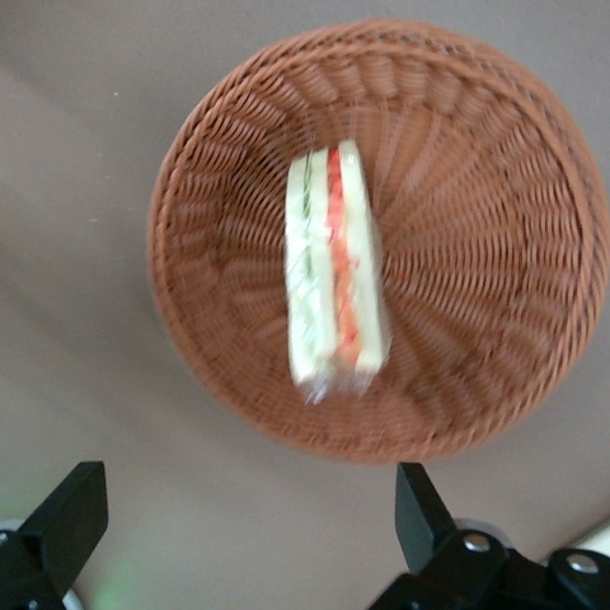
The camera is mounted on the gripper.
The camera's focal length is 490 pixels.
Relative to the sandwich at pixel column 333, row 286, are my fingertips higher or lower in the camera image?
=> lower
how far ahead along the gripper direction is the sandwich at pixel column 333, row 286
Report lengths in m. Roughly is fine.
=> 0.12
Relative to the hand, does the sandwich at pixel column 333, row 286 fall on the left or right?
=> right
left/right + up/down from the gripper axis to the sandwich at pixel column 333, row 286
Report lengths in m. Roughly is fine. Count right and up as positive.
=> (0.04, 0.05)
